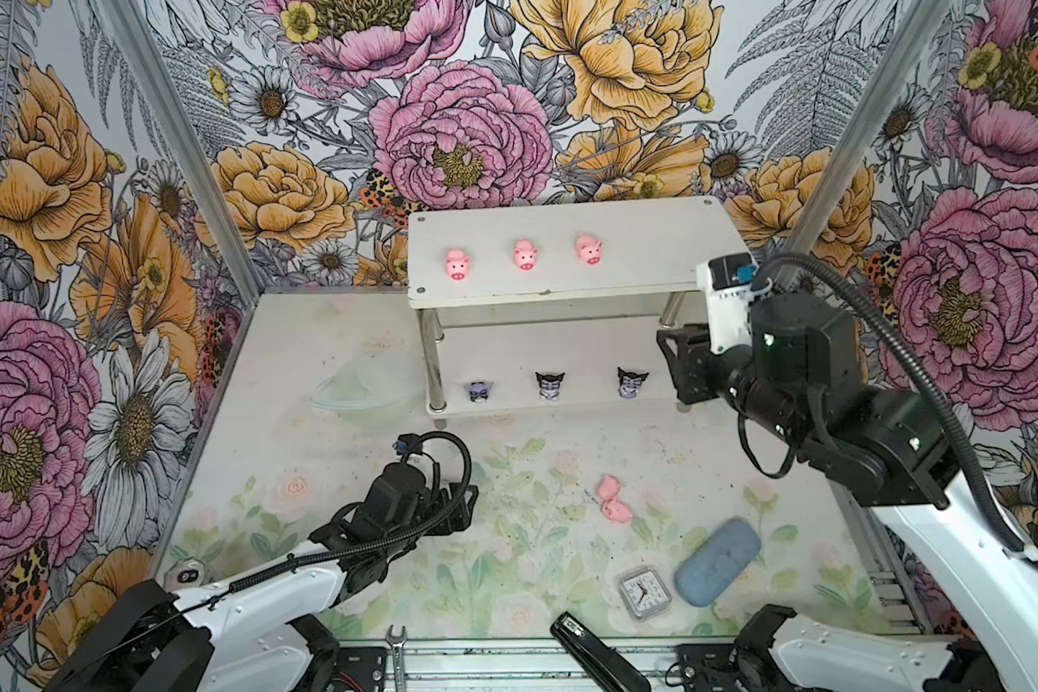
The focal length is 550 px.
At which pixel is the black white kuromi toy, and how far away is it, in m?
(549, 384), 0.939 m
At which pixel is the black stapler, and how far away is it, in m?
(612, 675), 0.706 m
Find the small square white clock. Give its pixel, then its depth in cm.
(646, 594), 80.5 cm
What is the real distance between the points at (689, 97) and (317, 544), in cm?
90.1
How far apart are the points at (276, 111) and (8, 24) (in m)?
0.366
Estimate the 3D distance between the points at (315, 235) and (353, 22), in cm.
43.4
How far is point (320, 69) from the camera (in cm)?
89.4
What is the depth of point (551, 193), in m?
1.075
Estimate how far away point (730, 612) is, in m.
0.816
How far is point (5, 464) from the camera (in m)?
0.627
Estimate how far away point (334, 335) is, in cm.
114.5
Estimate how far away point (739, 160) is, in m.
1.037
